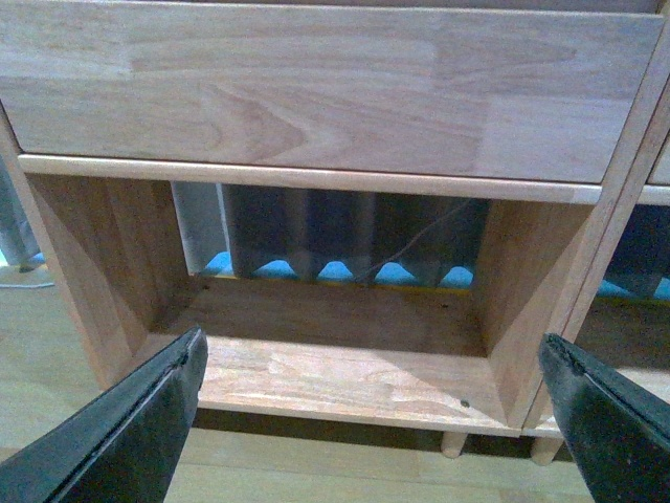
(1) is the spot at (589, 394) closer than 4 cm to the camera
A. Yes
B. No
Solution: B
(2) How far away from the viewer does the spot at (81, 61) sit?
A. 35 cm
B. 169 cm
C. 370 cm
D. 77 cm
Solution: A
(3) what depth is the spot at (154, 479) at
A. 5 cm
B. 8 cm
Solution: B
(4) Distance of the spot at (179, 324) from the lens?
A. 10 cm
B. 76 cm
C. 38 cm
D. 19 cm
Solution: B
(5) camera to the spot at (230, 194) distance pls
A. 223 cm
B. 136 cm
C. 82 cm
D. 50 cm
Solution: C
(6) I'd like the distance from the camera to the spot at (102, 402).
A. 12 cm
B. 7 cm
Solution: B
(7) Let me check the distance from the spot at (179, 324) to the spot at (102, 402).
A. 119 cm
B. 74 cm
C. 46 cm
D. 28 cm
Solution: B
